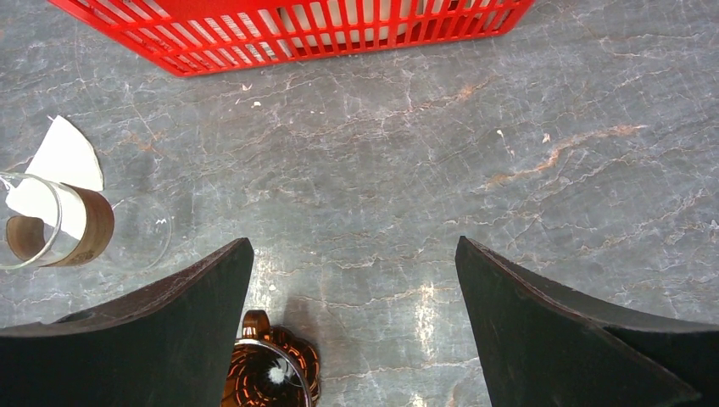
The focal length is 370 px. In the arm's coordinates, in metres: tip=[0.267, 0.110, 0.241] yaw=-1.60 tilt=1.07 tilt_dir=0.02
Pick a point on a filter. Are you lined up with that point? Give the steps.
Filter: pixel (64, 157)
Where the gripper would land, going straight down: (377, 261)
Gap right in the image ≈ -0.358 m
Gap up in the image ≈ 0.122 m
Image right, in the arm's axes = (cos(yaw), sin(yaw)) = (cos(-1.60), sin(-1.60)) = (-0.029, -1.000)
Image up, in the arm's axes = (-sin(yaw), cos(yaw)) = (1.000, -0.029)
Move = gap right × image right + gap up × image up = -0.358 × (-0.029, -1.000) + 0.122 × (1.000, -0.029) = (0.132, 0.354) m
New position = tip + move = (0.267, 0.110) + (0.132, 0.354) = (0.399, 0.464) m
Length of the move = √(0.132² + 0.354²) = 0.378 m
Lined up (within 0.02 m)? 0.378 ≥ 0.02, so no
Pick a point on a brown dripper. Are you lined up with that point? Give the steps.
Brown dripper: pixel (267, 375)
Where the gripper would land, going straight down: (377, 261)
Gap right in the image ≈ -0.112 m
Gap up in the image ≈ -0.112 m
Image right, in the arm's axes = (cos(yaw), sin(yaw)) = (cos(-1.60), sin(-1.60)) = (-0.029, -1.000)
Image up, in the arm's axes = (-sin(yaw), cos(yaw)) = (1.000, -0.029)
Move = gap right × image right + gap up × image up = -0.112 × (-0.029, -1.000) + (-0.112) × (1.000, -0.029) = (-0.109, 0.115) m
New position = tip + move = (0.267, 0.110) + (-0.109, 0.115) = (0.158, 0.225) m
Length of the move = √((-0.109)² + 0.115²) = 0.158 m
Lined up (within 0.02 m)? 0.158 ≥ 0.02, so no
